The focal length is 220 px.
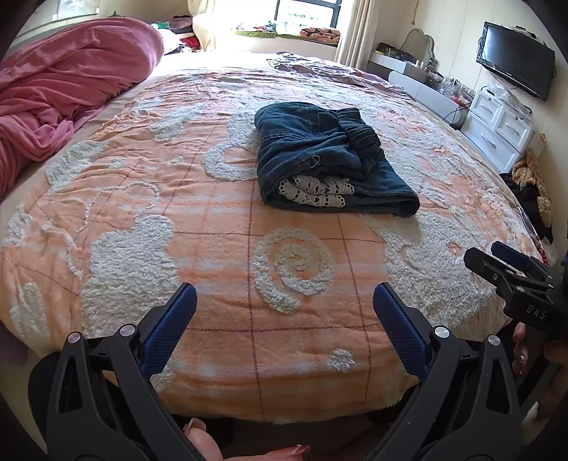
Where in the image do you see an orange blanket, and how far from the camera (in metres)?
(213, 227), 0.178 metres

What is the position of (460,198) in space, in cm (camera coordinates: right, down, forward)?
(31.2, -5.0, 29.0)

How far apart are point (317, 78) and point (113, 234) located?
88.2 centimetres

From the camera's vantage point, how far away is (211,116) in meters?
0.337

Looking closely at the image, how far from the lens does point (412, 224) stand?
0.216 meters

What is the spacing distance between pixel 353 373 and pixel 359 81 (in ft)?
3.394

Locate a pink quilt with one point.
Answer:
[60, 96]

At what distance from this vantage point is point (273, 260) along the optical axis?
16.3 cm

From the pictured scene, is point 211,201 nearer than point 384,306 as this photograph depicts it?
No

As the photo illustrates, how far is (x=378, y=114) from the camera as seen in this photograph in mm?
501

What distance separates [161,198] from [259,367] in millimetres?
178

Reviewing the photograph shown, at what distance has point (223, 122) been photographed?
0.327 metres

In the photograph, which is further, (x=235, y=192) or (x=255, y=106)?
(x=255, y=106)

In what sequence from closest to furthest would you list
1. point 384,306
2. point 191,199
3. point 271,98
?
1. point 384,306
2. point 191,199
3. point 271,98

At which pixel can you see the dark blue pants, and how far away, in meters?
(330, 160), 0.189 meters

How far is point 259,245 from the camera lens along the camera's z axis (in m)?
0.171

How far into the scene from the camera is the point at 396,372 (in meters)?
0.131

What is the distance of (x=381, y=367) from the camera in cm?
12.9

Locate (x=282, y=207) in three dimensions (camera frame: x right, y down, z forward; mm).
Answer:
(-1, -18, 203)

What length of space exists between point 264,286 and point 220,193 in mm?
110
